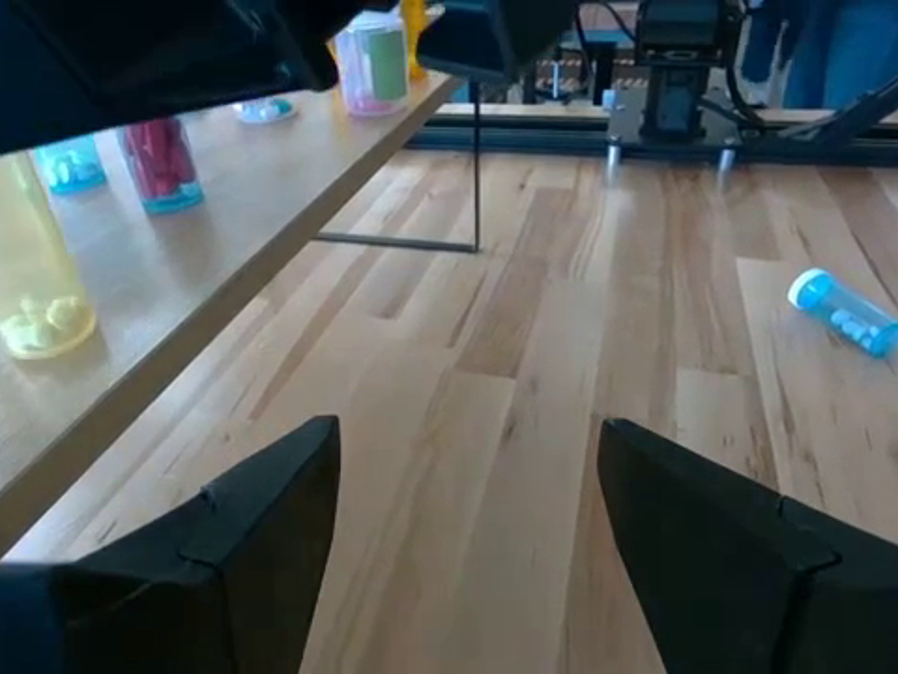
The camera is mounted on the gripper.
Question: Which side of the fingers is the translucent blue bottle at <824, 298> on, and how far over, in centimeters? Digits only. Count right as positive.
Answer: +24

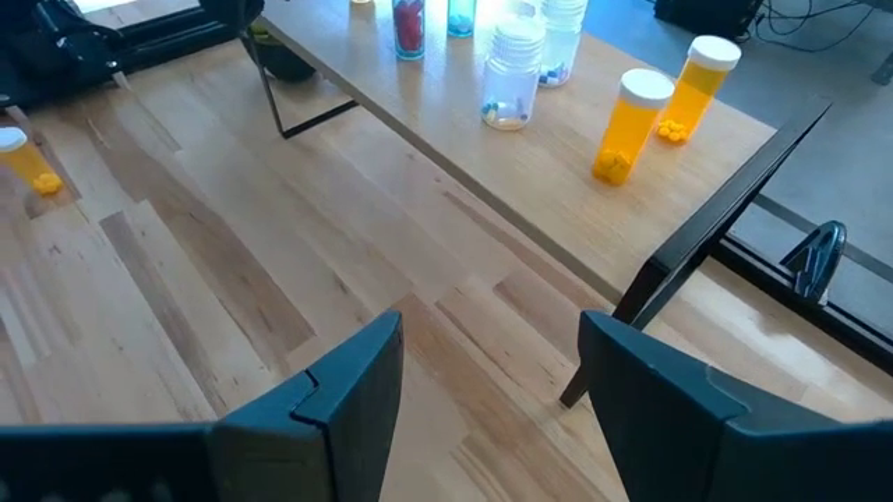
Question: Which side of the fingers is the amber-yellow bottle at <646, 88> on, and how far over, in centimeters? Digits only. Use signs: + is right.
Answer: +8

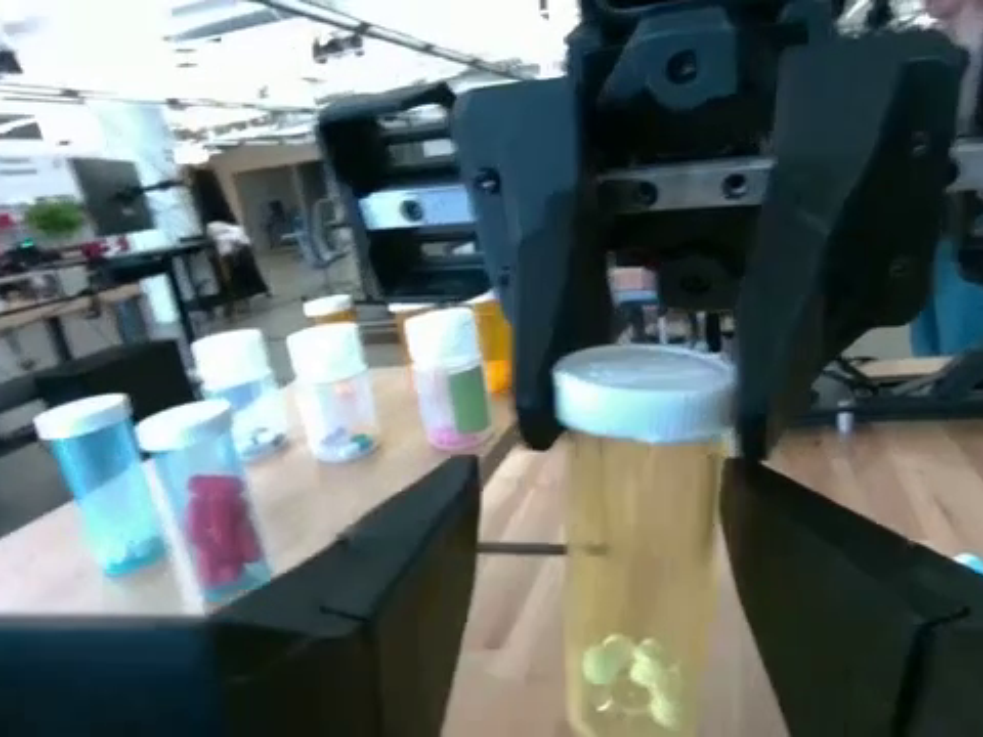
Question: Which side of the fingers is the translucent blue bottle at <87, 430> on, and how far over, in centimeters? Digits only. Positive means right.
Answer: -17

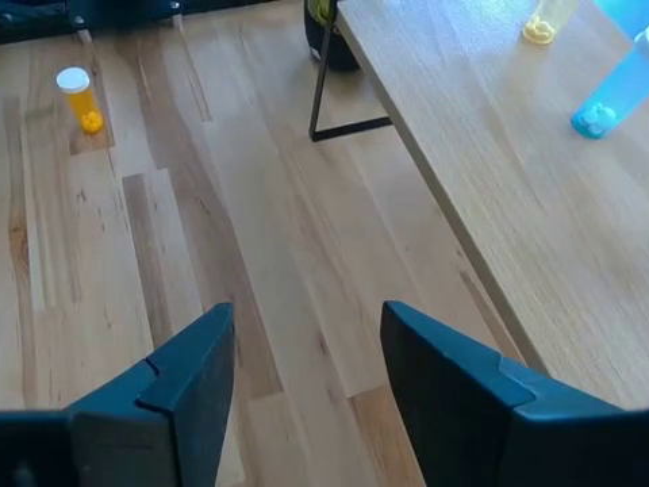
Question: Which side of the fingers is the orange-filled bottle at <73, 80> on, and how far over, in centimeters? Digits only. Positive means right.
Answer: -19

